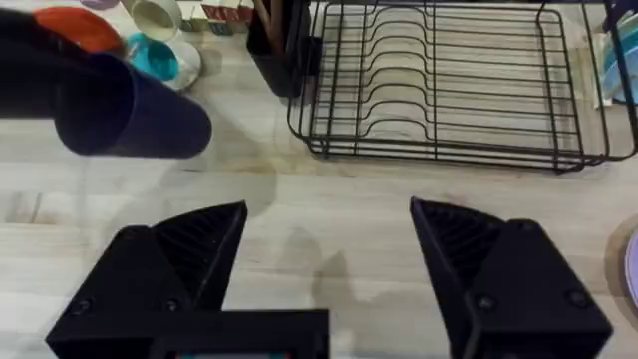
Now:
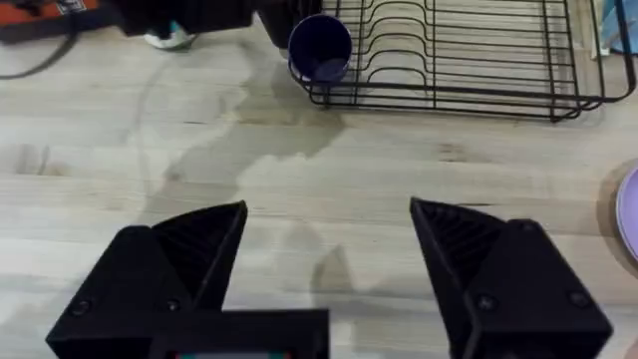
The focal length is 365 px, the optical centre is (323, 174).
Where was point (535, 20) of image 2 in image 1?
[536, 69]
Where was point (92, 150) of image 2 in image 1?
[85, 197]
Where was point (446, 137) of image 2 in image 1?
[447, 188]
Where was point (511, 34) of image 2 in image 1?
[512, 83]
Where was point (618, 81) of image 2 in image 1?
[622, 132]
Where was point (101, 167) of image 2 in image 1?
[94, 215]
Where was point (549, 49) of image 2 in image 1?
[551, 99]
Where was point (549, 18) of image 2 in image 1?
[550, 67]
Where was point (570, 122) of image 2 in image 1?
[575, 174]
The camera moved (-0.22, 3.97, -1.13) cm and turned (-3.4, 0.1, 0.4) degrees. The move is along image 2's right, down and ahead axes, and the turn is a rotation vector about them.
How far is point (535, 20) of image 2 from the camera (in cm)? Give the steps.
Same point in image 1: (536, 69)
Lens distortion: small
Without the rotation = (536, 69) rotated by (3.4, -0.1, -0.4) degrees = (538, 44)
Parallax in y = 44 - 20 = 24 px
Pixels from centre = 44 - 174 = -130 px
Depth = (focal length × move down - pixels from centre × move ahead) / parallax = (365 × 3.97 - (-130) × (-1.13)) / 24 = (1449.05 - 146.9) / 24 = 1302.15 / 24 = 54.3 cm
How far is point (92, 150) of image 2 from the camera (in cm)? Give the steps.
Same point in image 1: (85, 197)
Lens distortion: small
Without the rotation = (85, 197) rotated by (3.4, -0.1, -0.4) degrees = (85, 177)
Parallax in y = 177 - 150 = 27 px
Pixels from centre = 177 - 174 = 3 px
Depth = (focal length × move down - pixels from centre × move ahead) / parallax = (365 × 3.97 - 3 × (-1.13)) / 27 = (1449.05 - (-3.39)) / 27 = 1452.44 / 27 = 53.8 cm
